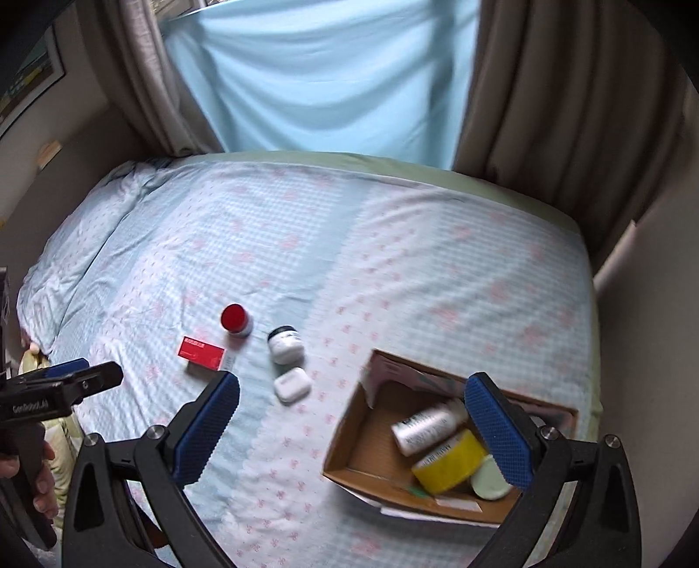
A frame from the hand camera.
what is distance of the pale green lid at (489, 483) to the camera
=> approximately 24.8 centimeters
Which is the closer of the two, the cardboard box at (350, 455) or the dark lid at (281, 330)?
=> the cardboard box
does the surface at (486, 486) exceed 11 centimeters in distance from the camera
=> yes
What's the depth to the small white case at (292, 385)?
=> approximately 38.8 centimeters
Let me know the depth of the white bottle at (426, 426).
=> approximately 30.2 centimeters
